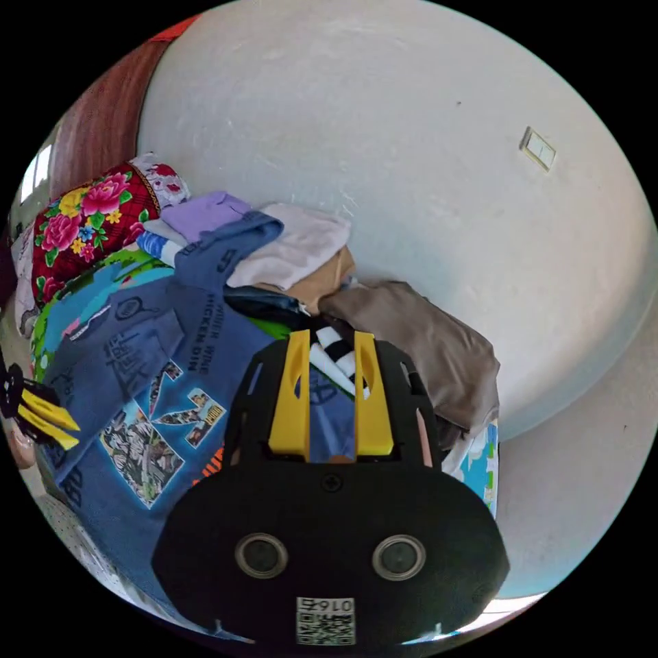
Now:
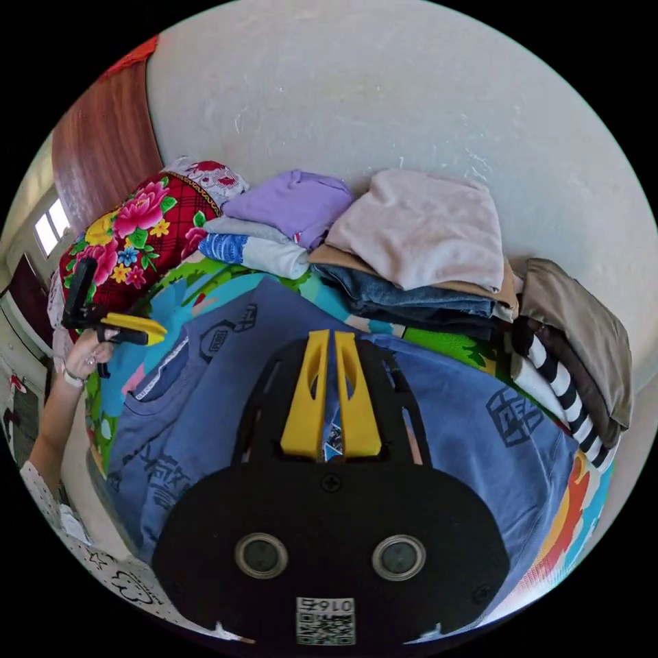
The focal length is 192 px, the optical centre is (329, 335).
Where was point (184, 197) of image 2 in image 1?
[138, 195]
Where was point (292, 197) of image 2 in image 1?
[206, 216]
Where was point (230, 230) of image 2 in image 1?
[159, 232]
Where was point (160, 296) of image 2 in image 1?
[101, 271]
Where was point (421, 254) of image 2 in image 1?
[243, 264]
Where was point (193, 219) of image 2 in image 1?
[139, 215]
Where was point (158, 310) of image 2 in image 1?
[97, 281]
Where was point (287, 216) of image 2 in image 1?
[194, 231]
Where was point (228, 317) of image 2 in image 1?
[140, 295]
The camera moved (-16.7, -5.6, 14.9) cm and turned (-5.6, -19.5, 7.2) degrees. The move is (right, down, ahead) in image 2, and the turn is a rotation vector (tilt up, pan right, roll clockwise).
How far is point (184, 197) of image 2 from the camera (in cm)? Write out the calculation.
Same point in image 1: (138, 195)
Lens distortion: too large to triangulate
Estimated depth ≈ 41.4 cm
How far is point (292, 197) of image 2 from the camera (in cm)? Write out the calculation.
Same point in image 1: (206, 216)
Lens distortion: too large to triangulate
Estimated depth ≈ 36.2 cm
